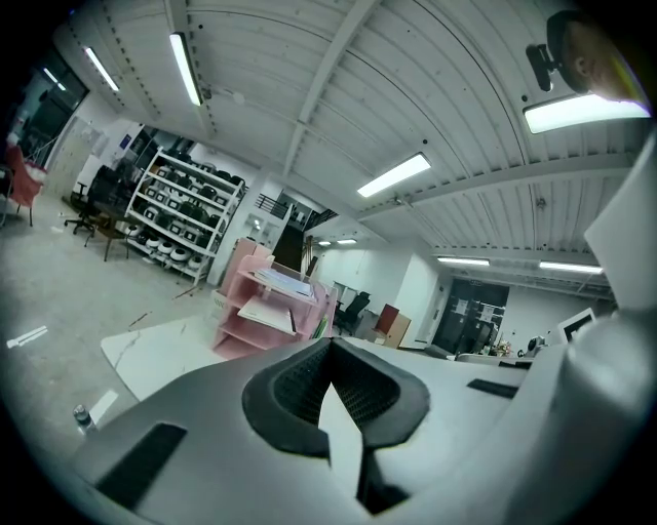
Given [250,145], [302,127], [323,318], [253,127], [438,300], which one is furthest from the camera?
[438,300]

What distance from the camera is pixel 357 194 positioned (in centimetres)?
306.8

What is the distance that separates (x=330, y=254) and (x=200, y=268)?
4714mm

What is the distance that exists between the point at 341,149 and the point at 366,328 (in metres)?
3.407

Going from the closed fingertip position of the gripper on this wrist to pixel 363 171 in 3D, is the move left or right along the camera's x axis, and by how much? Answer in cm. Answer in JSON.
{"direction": "right", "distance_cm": 58.2}

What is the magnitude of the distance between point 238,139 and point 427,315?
254.28 inches

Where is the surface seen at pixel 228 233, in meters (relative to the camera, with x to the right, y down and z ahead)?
(-1.934, -0.536, 2.667)

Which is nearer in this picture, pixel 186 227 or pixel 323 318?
pixel 323 318

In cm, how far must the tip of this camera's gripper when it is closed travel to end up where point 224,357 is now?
42.2

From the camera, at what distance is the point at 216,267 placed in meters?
2.577

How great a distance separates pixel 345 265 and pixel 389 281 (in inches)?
81.79

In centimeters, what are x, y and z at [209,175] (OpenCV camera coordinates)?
(-210.9, -151.8, 215.1)

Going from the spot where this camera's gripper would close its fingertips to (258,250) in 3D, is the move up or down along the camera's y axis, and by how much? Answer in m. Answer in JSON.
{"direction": "up", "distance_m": 0.089}

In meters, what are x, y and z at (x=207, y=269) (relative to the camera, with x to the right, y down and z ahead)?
(-2.317, 0.158, 2.535)

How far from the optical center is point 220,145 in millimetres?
2443

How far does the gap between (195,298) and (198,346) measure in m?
2.124

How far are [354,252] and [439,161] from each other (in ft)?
13.140

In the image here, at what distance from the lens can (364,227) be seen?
12.863ft

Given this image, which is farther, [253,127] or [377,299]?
[377,299]

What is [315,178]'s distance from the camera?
10.218 feet

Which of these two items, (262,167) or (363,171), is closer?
(363,171)

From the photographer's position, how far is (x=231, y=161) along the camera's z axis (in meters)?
4.365

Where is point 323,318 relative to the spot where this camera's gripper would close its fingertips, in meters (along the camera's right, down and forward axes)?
(-0.025, 0.149, 0.416)

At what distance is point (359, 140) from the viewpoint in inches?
70.21

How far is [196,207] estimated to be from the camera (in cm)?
218.8

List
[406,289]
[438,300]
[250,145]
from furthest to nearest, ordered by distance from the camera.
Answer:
[438,300] > [406,289] > [250,145]

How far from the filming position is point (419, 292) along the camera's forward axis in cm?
357.7
